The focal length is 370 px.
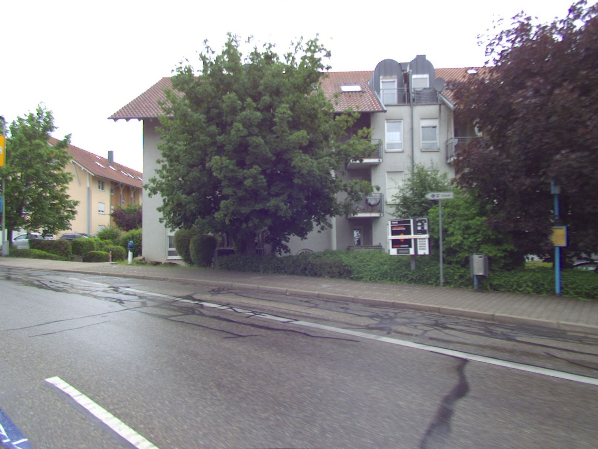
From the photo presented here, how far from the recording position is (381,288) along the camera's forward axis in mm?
10393

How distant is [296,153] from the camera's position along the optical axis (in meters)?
12.7

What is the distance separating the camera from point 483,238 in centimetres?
1016

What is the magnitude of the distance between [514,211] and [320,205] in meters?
6.27

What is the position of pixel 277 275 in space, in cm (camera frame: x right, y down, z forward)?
(-78, 177, 1327)

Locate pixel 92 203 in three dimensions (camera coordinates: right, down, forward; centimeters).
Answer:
(-2444, -241, 4323)

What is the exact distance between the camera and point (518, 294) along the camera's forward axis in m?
9.43

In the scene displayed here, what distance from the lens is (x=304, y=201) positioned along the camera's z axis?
41.1 ft

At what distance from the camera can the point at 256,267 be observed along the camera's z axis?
1422 centimetres

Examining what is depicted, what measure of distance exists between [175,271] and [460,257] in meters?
10.3

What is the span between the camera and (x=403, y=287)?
34.1 feet

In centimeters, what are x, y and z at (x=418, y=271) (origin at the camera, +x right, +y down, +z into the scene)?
(350, 134, 1107)

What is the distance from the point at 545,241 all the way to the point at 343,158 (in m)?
6.48

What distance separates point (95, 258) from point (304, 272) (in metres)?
23.7

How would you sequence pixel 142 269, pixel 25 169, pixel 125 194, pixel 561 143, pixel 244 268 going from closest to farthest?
pixel 561 143, pixel 244 268, pixel 142 269, pixel 25 169, pixel 125 194

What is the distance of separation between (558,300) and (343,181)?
8071 millimetres

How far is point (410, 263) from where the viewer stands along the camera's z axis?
38.1ft

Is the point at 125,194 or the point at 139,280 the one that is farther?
the point at 125,194

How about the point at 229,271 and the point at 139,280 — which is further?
the point at 229,271

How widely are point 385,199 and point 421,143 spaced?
11.4ft

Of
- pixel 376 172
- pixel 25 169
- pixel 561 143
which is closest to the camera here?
pixel 561 143

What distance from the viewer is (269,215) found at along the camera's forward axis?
510 inches
